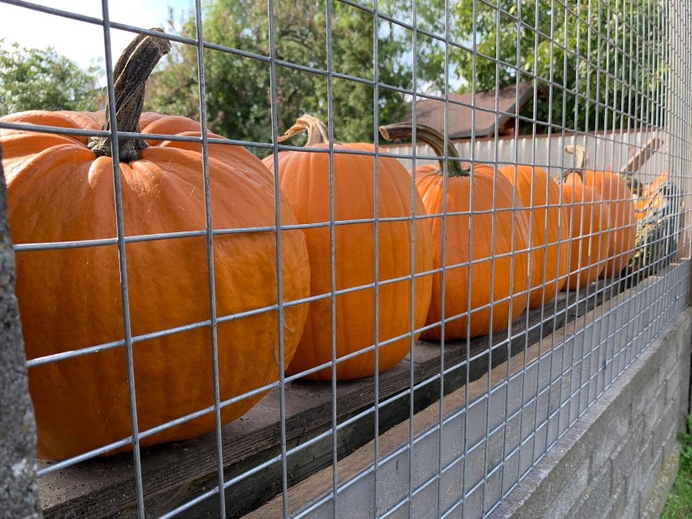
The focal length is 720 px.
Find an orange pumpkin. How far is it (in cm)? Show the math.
Location: (356, 254)
Endpoints: (317, 120), (371, 374)
Size in the image = √((371 - 317)² + (374 - 120)²) = 260 px
Physical size ≈ 30.2 cm
Depth = focal length · physical size / size in the image = 720 · 30.2 / 260 = 83.6 cm
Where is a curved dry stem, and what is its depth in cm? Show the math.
Location: (131, 94)
Endpoints: (111, 156), (150, 29)
Size in the image = √((150 - 111)² + (156 - 29)²) = 133 px
Physical size ≈ 12.1 cm
Depth = focal length · physical size / size in the image = 720 · 12.1 / 133 = 65.5 cm
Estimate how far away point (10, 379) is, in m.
0.51
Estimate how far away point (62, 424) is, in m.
0.66
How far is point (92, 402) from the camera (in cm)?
64.9
